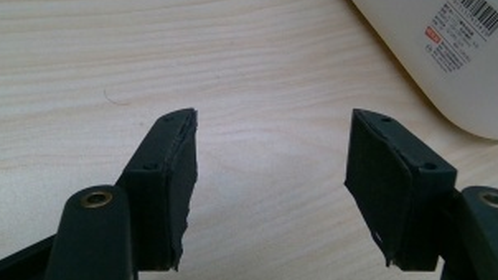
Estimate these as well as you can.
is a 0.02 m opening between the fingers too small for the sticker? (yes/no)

Yes

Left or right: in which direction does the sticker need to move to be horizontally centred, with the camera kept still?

Left

